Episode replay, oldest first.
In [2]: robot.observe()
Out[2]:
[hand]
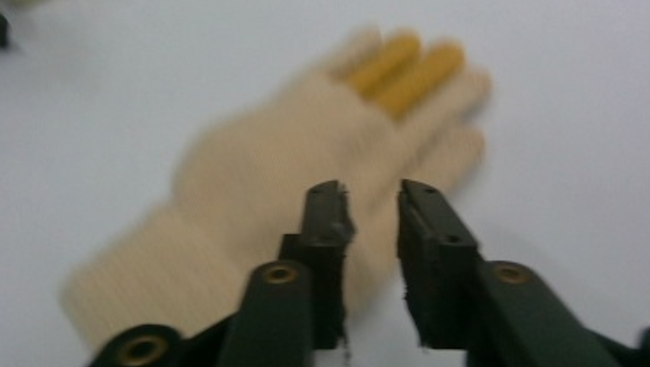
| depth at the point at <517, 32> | 0.219m. |
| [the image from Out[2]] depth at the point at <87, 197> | 0.183m. |
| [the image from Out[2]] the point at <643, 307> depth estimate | 0.132m. |
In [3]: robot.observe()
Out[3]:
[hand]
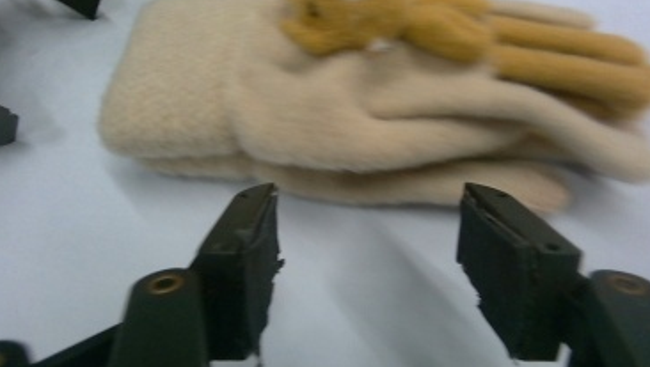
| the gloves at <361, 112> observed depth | 0.119m. |
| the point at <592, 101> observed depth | 0.135m. |
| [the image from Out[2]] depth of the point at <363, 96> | 0.185m. |
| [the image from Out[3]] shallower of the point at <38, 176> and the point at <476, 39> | The point at <476, 39>. |
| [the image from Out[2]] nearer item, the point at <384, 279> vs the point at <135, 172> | The point at <384, 279>. |
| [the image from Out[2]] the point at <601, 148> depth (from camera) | 0.173m. |
